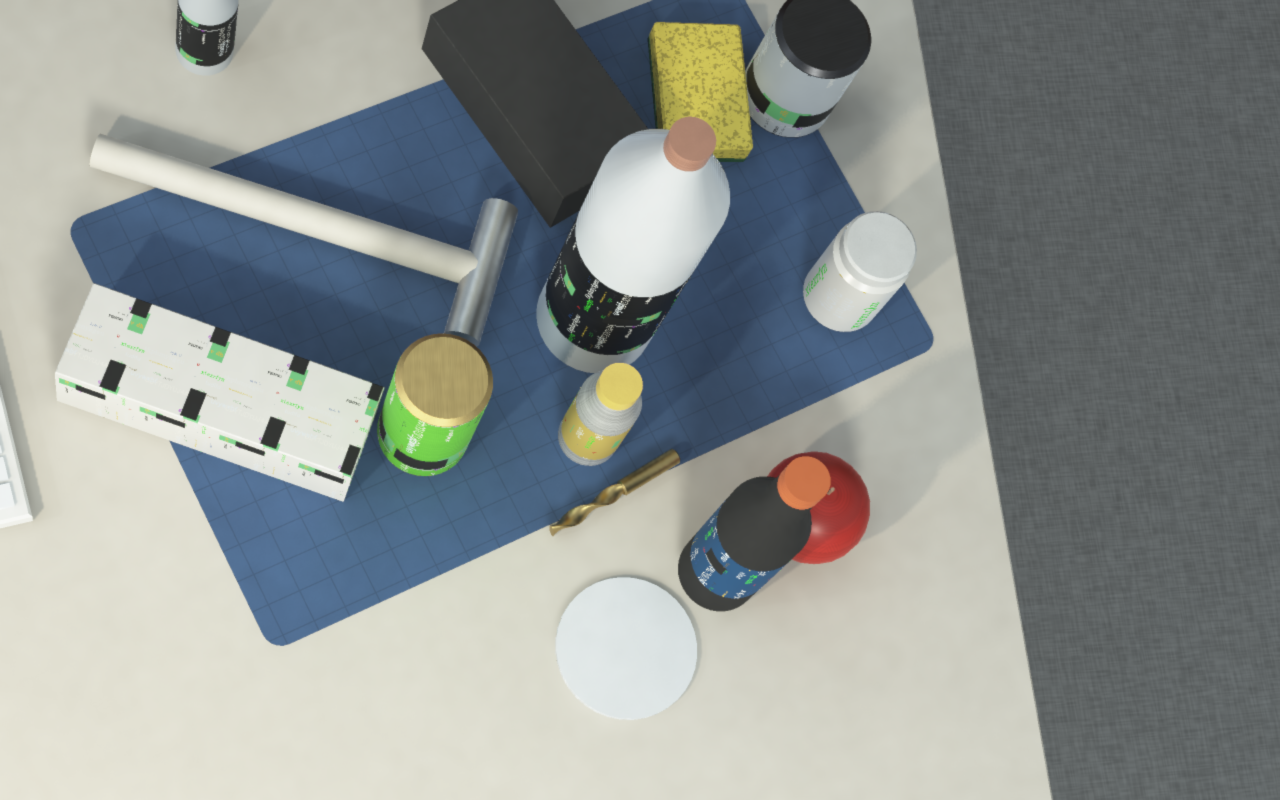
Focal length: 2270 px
Prompt: How much farther than the box @ x=532, y=95 is pixel x=1100, y=715 from the camera, in metres? Reply in plain English.
Response: Around 0.74 m, I think.

Prompt: Which is at less depth: pixel x=567, y=111 or pixel x=1266, y=728? Reply in plain English.
Response: Going with pixel x=567, y=111.

Prompt: Looking at this photo, what's the depth of pixel x=511, y=780, in metres? Reply in plain English.
Response: Its depth is about 1.56 m.

